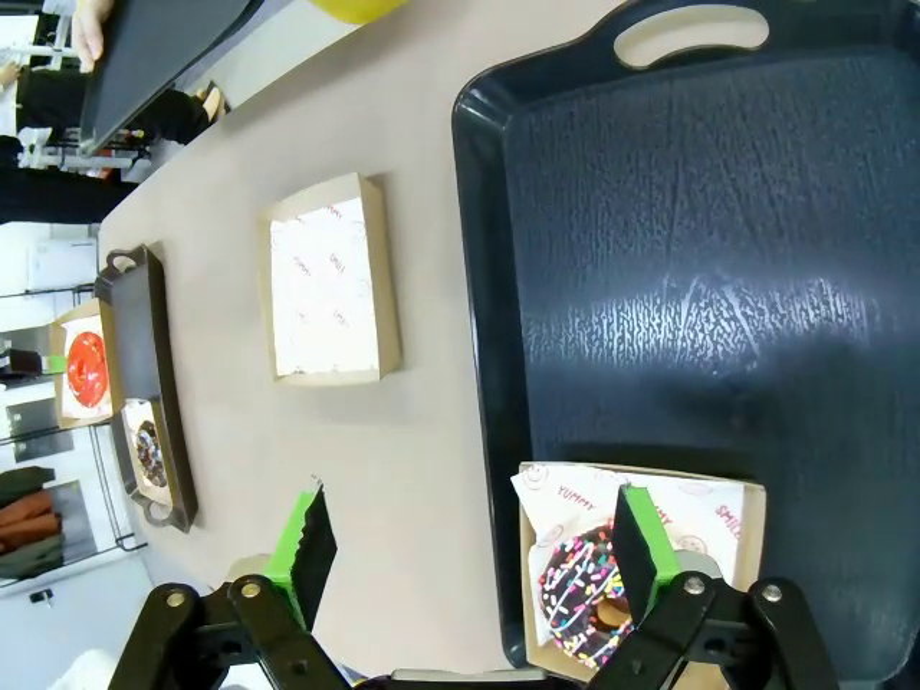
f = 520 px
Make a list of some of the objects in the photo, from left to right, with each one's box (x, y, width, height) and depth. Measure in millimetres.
cardboard box: [49, 299, 75, 131]; 507 mm
white paper liner: [60, 315, 52, 105]; 513 mm
red frosted donut: [68, 332, 41, 76]; 505 mm
black plastic tray: [95, 244, 103, 288]; 667 mm
cardboard box: [121, 400, 59, 109]; 649 mm
white paper liner: [122, 398, 50, 109]; 643 mm
chocolate sprinkle donut: [135, 421, 32, 66]; 620 mm
cardboard box: [259, 174, 142, 213]; 406 mm
white paper liner: [270, 198, 110, 179]; 409 mm
black plastic tray: [453, 0, 467, 687]; 239 mm
white paper liner: [512, 463, 233, 181]; 268 mm
cardboard box: [519, 464, 247, 226]; 284 mm
chocolate sprinkle donut: [539, 522, 95, 146]; 259 mm

